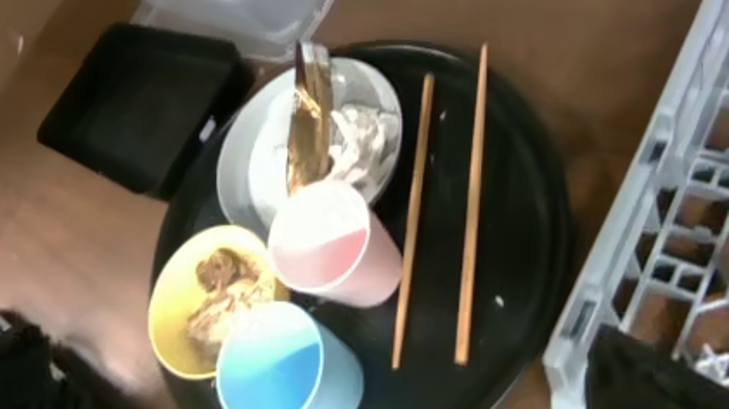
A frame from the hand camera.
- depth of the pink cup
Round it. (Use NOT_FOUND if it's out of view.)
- Close to 16 inches.
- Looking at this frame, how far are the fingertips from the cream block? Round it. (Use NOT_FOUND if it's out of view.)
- NOT_FOUND
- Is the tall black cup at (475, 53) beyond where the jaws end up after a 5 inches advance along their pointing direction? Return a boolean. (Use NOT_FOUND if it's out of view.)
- NOT_FOUND
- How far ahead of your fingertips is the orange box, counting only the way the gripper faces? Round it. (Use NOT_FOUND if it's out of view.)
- NOT_FOUND
